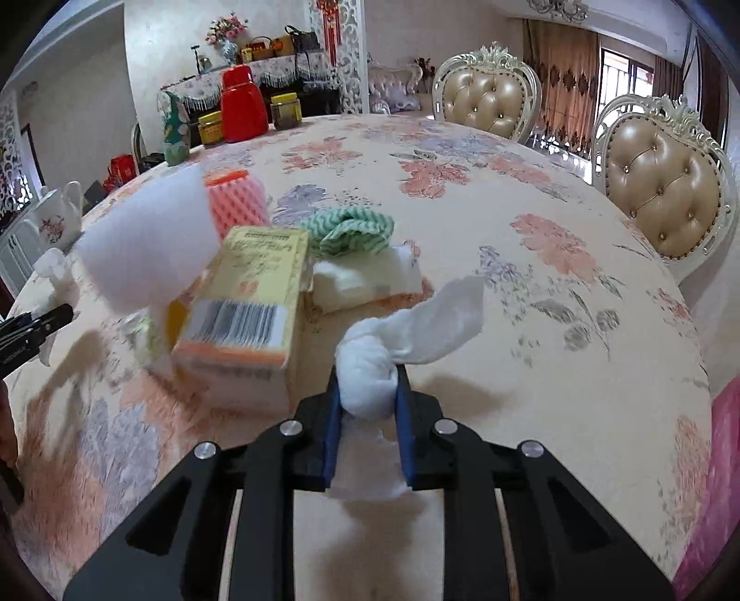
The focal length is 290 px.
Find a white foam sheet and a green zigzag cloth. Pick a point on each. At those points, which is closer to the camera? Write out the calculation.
White foam sheet: pixel (148, 241), depth ~ 9.3 cm
Green zigzag cloth: pixel (351, 228), depth ~ 16.4 cm
Compare the depths: 9.3 < 16.4
Answer: white foam sheet
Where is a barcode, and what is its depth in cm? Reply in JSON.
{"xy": [249, 301], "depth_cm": 12.3}
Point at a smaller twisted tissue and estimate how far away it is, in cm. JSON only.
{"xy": [367, 381], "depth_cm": 10.3}
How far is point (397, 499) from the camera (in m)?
0.11
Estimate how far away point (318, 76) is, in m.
2.00
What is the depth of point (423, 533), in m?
0.09
